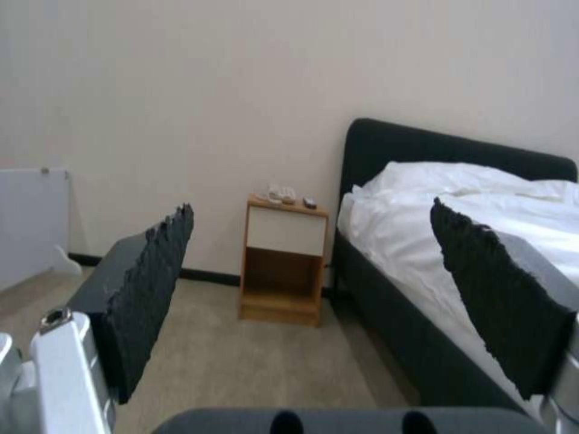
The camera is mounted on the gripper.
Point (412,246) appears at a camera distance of 0.84 m.
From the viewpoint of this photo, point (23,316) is 1.15 m away.
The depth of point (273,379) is 1.07 m.
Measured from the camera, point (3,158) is 1.56 m away.
